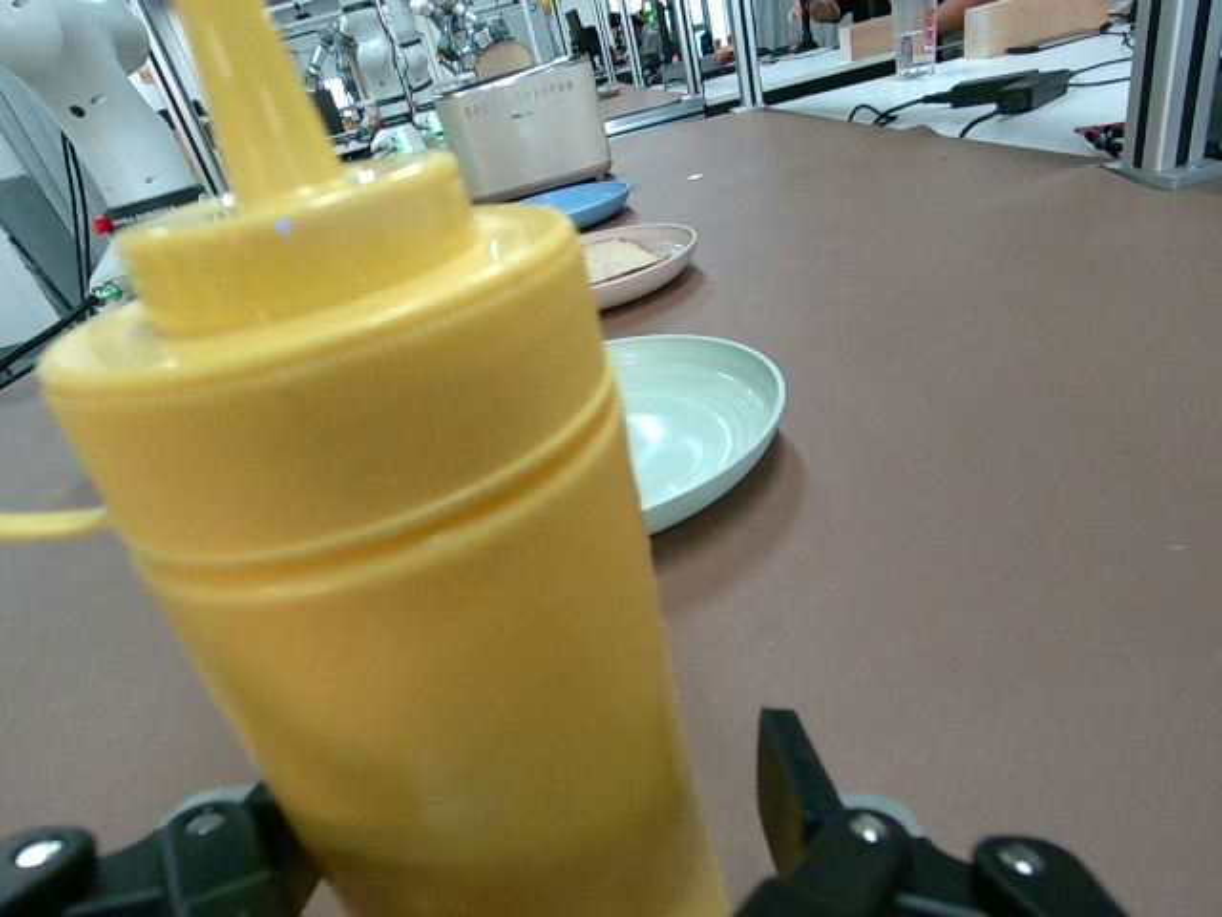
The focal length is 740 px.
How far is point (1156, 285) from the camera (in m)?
0.410
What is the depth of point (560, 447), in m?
0.086
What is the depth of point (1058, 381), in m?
0.346
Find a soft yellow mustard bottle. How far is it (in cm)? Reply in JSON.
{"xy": [346, 428], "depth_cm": 6.9}
